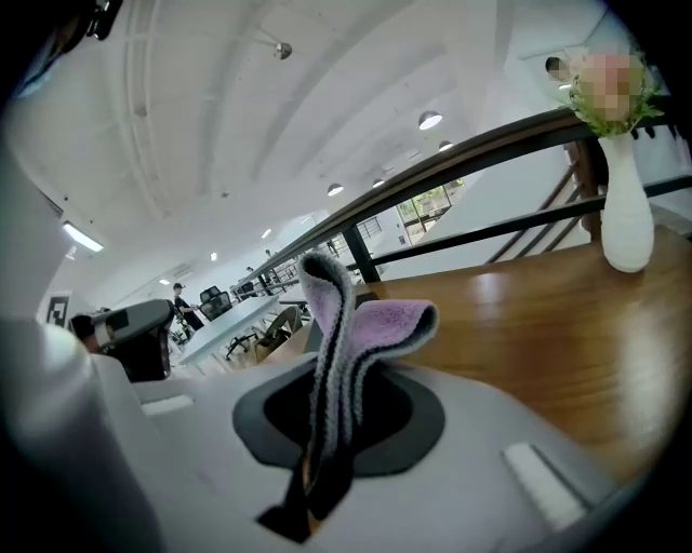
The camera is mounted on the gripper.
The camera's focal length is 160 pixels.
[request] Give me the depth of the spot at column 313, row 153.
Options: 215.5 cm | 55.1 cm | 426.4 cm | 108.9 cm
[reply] 426.4 cm
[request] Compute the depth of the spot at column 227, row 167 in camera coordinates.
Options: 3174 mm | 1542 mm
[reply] 3174 mm
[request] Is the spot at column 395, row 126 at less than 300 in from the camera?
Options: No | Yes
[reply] Yes
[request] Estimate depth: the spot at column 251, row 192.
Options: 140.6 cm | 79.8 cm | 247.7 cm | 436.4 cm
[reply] 436.4 cm
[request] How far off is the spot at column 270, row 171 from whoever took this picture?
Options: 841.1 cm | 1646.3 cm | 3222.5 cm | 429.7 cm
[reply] 429.7 cm
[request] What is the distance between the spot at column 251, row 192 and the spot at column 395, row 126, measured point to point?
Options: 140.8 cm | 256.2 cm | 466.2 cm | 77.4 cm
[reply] 466.2 cm
